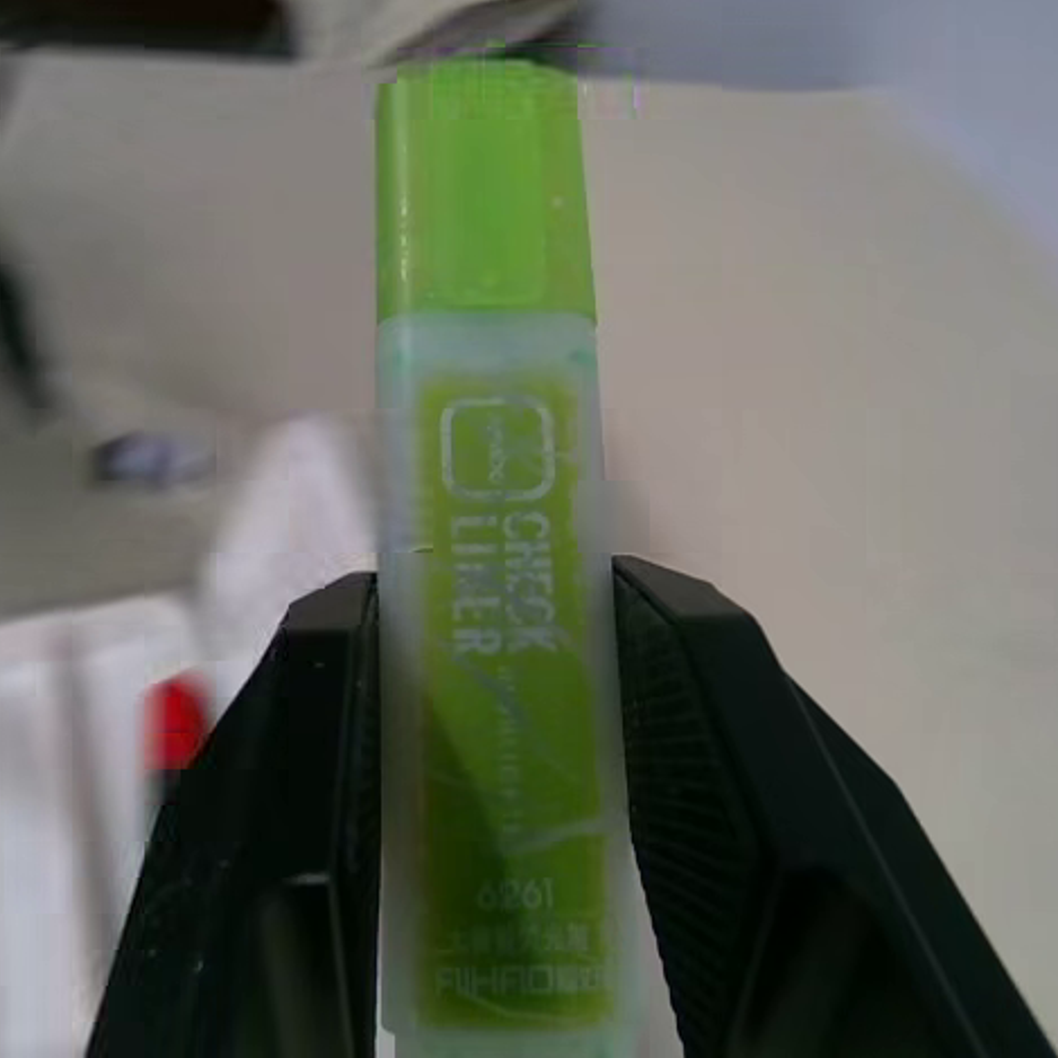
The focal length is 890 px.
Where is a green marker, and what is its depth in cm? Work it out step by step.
Position in the image: (506, 815)
Opposite edges: (382, 560), (607, 558)
Size in the image = sqrt((607 - 382)^2 + (560 - 558)^2) = 225 px
Real size: about 2.2 cm
Depth = focal length * real size / size in the image = 890 * 2.2 / 225 = 8.7 cm
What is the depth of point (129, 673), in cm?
27.6
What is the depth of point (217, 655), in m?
0.282
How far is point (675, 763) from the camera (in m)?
0.071
